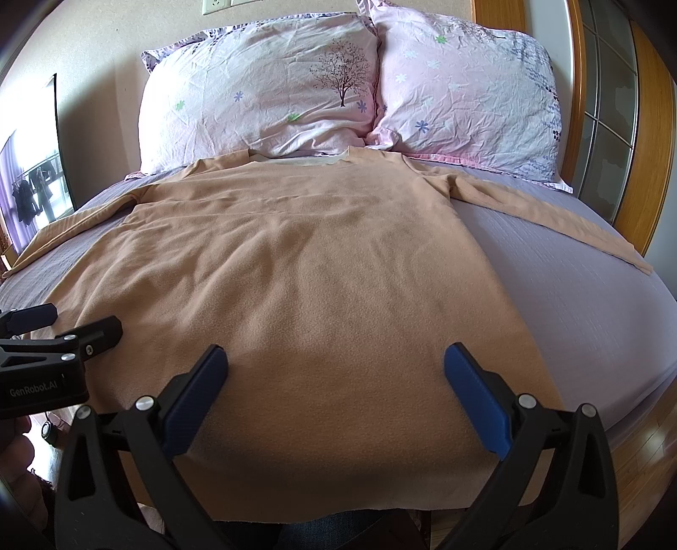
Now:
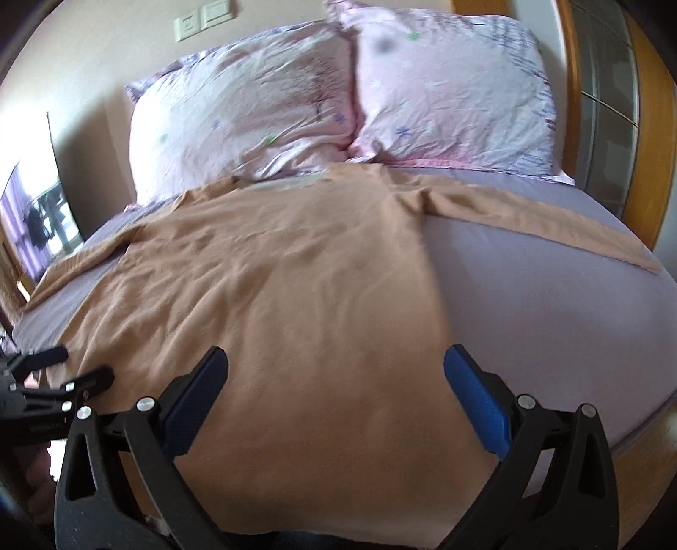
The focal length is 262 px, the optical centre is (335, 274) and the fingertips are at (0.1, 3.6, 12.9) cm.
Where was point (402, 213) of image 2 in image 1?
[434, 192]
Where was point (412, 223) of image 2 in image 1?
[446, 201]
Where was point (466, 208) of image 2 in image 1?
[487, 197]
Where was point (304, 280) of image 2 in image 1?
[352, 237]
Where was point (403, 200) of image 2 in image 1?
[431, 182]
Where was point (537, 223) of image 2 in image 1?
[548, 217]
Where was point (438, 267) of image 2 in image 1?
[477, 239]
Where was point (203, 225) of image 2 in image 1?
[223, 188]
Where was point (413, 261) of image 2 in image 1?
[455, 230]
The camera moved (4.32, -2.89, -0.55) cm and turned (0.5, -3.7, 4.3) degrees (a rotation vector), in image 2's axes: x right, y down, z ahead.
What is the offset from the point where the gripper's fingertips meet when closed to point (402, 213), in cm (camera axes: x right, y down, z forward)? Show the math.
Same point in image 1: (434, 192)
Lens distortion: too large to triangulate
Depth by eye ~ 23.9 cm
Right of the camera ~ 6.4 cm
Down from the camera ~ -5.8 cm
From the fingertips = (right, down, depth) - fingertips = (6.4, -5.8, 23.9) - (0.1, 3.6, 12.9) = (6.3, -9.4, 11.0) cm
If I closed now, would that point be between the fingertips? no
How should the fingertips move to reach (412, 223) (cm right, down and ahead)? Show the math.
Same point in image 1: (446, 201)
Lens distortion: too large to triangulate
Depth by eye ~ 22.3 cm
Right of the camera ~ 6.9 cm
Down from the camera ~ -4.5 cm
From the fingertips = (right, down, depth) - fingertips = (6.9, -4.5, 22.3) - (0.1, 3.6, 12.9) = (6.8, -8.1, 9.4) cm
If I closed now, would that point be between the fingertips? no
